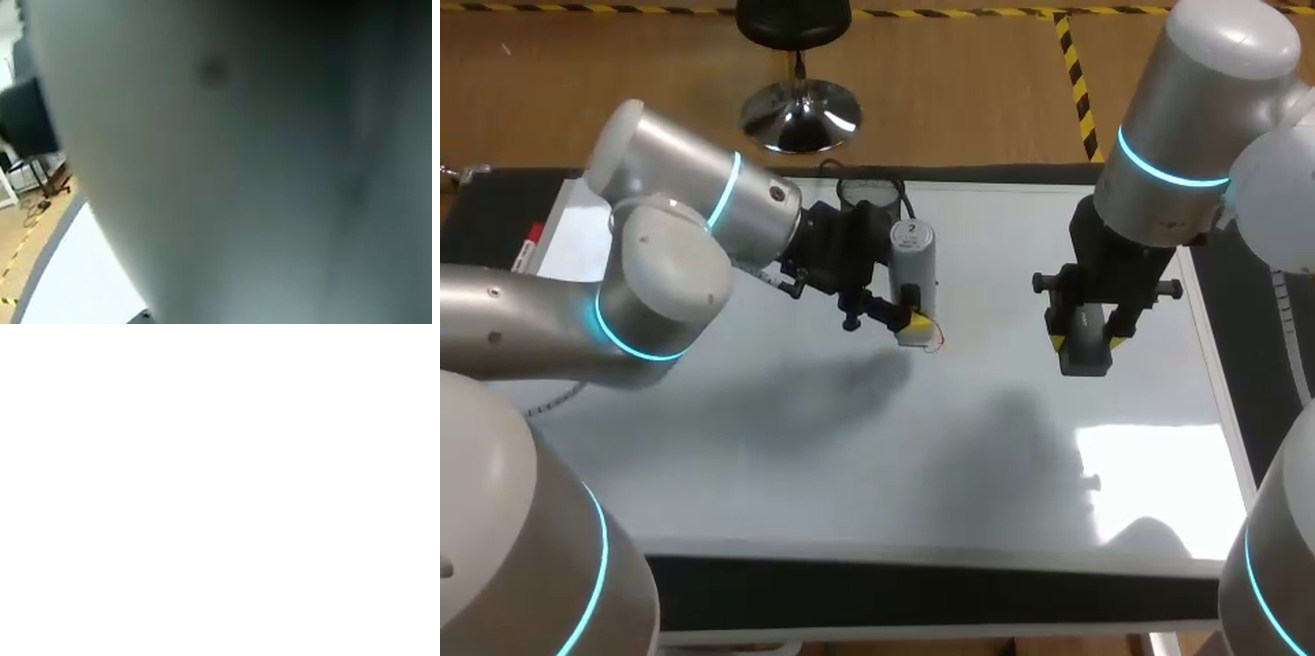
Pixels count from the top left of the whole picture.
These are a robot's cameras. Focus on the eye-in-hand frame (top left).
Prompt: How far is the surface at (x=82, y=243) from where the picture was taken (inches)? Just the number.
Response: 14

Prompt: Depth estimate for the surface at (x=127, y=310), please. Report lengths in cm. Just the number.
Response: 24

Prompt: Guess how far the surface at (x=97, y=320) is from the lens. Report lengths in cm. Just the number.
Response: 24

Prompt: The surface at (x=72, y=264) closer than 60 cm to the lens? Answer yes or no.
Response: Yes.

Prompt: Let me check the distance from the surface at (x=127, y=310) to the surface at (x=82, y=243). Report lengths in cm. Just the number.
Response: 15

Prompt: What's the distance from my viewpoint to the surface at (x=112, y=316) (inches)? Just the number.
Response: 9

